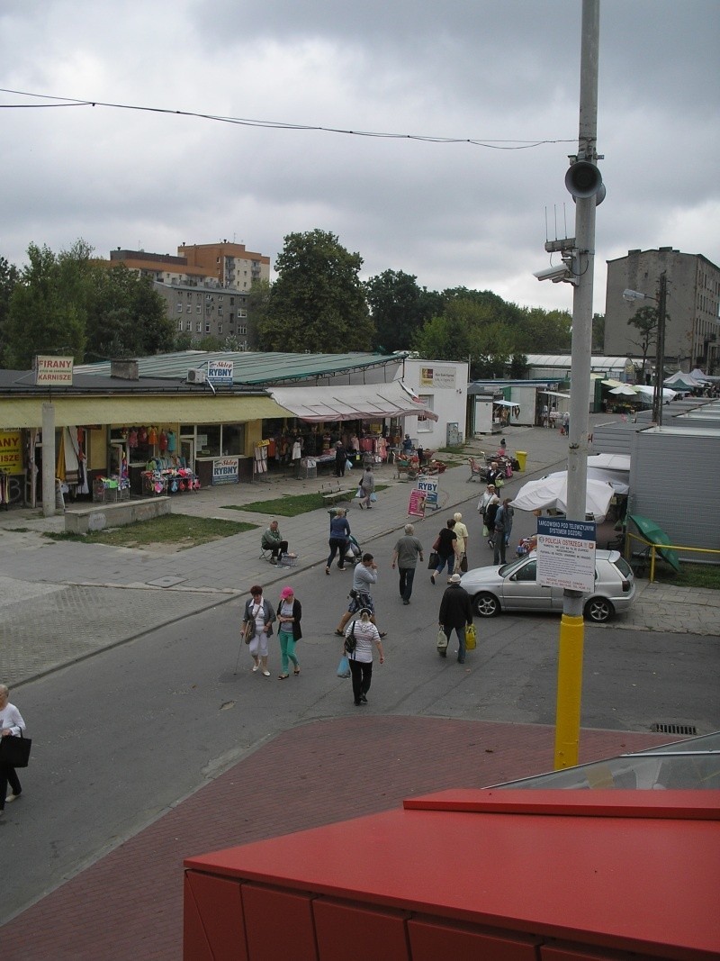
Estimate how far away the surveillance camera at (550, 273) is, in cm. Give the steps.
Opposite edges: (537, 280), (570, 268)
Physical span ≈ 33.0 cm
Span in the image = sqrt((570 - 537)^2 + (280 - 268)^2) = 35 px
Focal length ≈ 880 px
Distance = focal length * physical span / span in the image = 880 * 33.0 / 35 = 829.7 cm
